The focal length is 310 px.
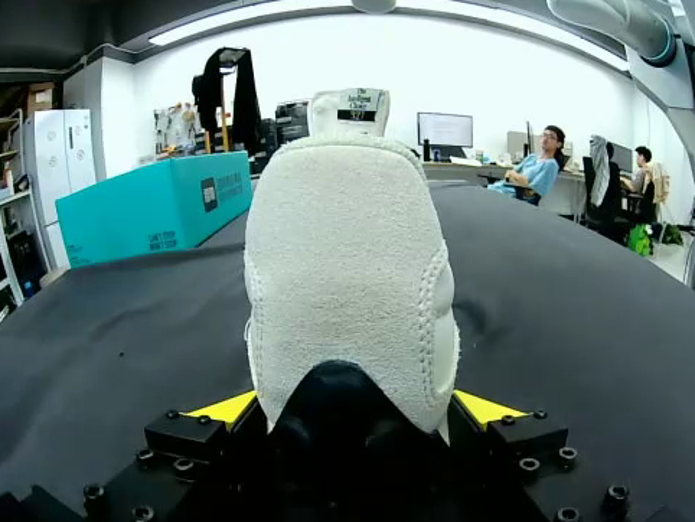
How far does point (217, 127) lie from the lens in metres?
2.30

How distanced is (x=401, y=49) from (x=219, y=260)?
3.31 m

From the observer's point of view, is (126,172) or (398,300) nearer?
(398,300)

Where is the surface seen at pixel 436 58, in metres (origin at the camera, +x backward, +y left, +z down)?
(-2.676, -0.928, -2.219)

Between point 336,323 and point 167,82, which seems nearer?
point 336,323

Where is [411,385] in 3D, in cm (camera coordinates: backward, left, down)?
(-7.3, -1.7, 3.2)

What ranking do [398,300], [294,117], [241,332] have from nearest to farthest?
[398,300], [241,332], [294,117]

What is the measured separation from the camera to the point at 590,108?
8.804ft

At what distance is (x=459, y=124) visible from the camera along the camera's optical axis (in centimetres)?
285.4

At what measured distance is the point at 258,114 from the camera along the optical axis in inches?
84.57

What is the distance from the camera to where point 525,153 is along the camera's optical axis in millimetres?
2775

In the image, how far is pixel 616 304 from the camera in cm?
19.2

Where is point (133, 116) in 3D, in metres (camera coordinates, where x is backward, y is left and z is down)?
(-2.763, 2.645, -1.837)

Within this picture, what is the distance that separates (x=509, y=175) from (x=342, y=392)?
250.8 cm

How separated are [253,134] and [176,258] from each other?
2.12 m

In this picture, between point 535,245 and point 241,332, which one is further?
point 535,245

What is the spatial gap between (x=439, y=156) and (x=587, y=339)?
2828 millimetres

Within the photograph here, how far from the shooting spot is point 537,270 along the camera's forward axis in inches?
10.70

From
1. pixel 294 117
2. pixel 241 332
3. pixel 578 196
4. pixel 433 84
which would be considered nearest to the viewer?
pixel 241 332

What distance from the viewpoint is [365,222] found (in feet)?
0.24

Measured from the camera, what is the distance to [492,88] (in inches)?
108.76

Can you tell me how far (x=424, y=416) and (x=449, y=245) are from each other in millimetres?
304

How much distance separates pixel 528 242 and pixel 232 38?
368.3 cm
